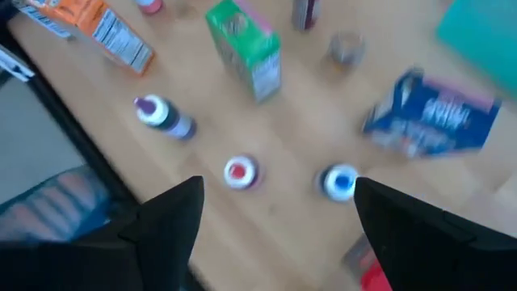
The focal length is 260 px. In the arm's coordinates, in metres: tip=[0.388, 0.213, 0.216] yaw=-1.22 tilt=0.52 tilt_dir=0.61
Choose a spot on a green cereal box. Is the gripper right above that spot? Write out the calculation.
Green cereal box: pixel (246, 40)
Where the gripper would land: (292, 184)
Gap right in the image ≈ -0.037 m
Gap up in the image ≈ 0.128 m
Image right, in the arm's axes = (cos(yaw), sin(yaw)) = (cos(-1.22), sin(-1.22)) = (0.344, -0.939)
Image up, in the arm's axes = (-sin(yaw), cos(yaw)) = (0.939, 0.344)
Move = gap right * image right + gap up * image up = -0.037 * (0.344, -0.939) + 0.128 * (0.939, 0.344) = (0.107, 0.079) m
New position = tip + move = (0.388, 0.213) + (0.107, 0.079) = (0.495, 0.292) m
Distance to move = sqrt(0.107^2 + 0.079^2) = 0.133 m
Lined up (within 0.02 m)? 0.133 >= 0.02, so no
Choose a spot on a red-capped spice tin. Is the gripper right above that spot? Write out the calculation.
Red-capped spice tin: pixel (243, 170)
Where the gripper would land: (292, 184)
Gap right in the image ≈ -0.043 m
Gap up in the image ≈ 0.013 m
Image right, in the arm's axes = (cos(yaw), sin(yaw)) = (cos(-1.22), sin(-1.22)) = (0.344, -0.939)
Image up, in the arm's axes = (-sin(yaw), cos(yaw)) = (0.939, 0.344)
Move = gap right * image right + gap up * image up = -0.043 * (0.344, -0.939) + 0.013 * (0.939, 0.344) = (-0.003, 0.045) m
New position = tip + move = (0.388, 0.213) + (-0.003, 0.045) = (0.385, 0.258) m
Distance to move = sqrt((-0.003)^2 + 0.045^2) = 0.045 m
Lined up (within 0.02 m)? 0.045 >= 0.02, so no
